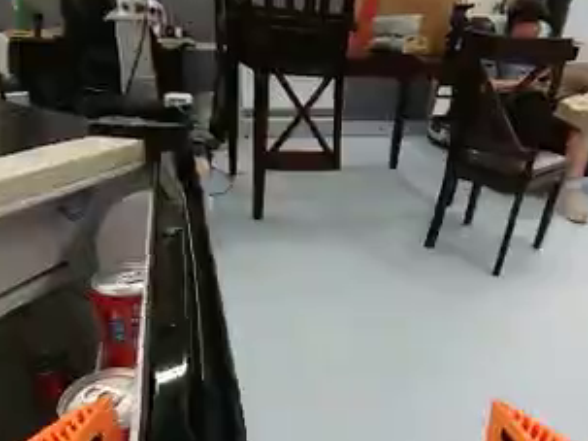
Question: How far does the spot at pixel (10, 210) lie from the point of view of this shot in m?
Answer: 0.39

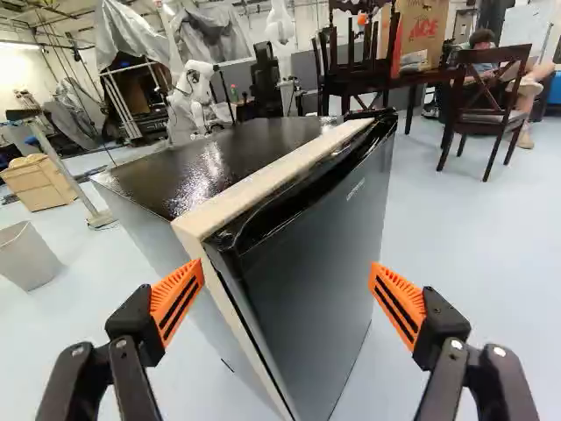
Question: How far does the spot at pixel (402, 74) lie from the point of view of this shot in m?
Answer: 1.98

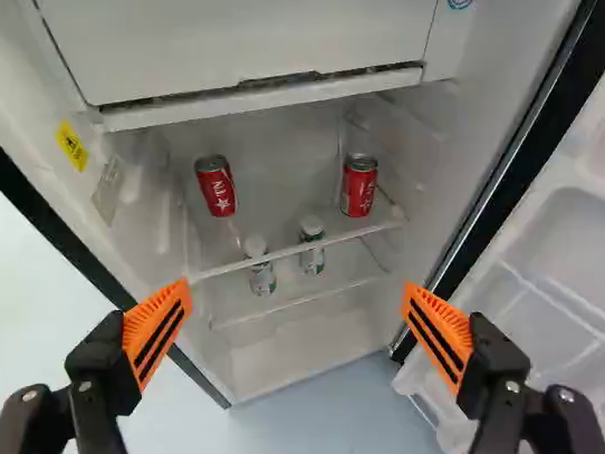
Question: How far does the spot at pixel (60, 7) lie from the point of view of this shot in m?
Answer: 0.17

